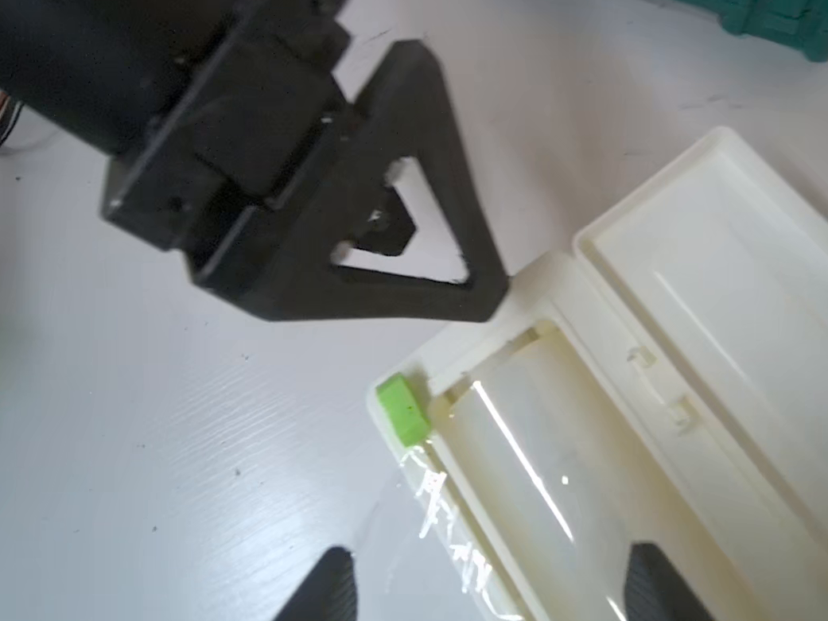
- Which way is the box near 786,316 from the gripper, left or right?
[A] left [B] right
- B
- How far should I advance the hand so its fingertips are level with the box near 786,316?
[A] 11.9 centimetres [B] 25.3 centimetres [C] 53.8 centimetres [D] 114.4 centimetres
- A
